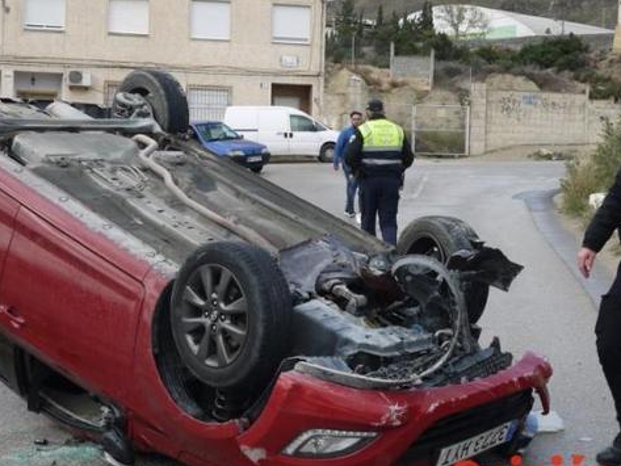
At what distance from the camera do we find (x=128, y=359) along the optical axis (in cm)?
518

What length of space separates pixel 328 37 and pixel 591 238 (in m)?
56.8

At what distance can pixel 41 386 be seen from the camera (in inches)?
246

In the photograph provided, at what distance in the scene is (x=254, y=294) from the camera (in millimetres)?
4712

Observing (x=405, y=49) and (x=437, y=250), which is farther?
(x=405, y=49)

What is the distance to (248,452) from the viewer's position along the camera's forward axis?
482 cm

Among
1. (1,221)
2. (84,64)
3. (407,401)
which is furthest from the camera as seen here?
(84,64)

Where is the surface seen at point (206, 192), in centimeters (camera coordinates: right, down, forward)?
(-56, -22, 636)

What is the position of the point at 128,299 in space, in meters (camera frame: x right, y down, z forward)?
(-0.81, 0.30, 5.19)

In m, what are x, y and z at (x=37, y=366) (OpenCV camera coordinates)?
(-1.44, 0.71, 6.15)

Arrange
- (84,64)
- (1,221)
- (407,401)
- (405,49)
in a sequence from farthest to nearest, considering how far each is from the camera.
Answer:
(405,49) > (84,64) > (1,221) > (407,401)

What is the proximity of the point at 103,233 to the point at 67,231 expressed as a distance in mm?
189

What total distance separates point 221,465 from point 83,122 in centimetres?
264

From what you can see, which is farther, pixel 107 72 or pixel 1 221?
pixel 107 72

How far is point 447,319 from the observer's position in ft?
17.2

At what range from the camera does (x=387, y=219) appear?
11.6 meters

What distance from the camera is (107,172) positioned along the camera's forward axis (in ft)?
20.5

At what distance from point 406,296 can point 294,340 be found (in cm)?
63

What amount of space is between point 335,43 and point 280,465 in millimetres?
55319

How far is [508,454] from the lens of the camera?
5.56m

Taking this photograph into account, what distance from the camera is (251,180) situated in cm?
665

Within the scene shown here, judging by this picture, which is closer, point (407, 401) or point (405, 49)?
point (407, 401)

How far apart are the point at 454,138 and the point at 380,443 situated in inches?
1512
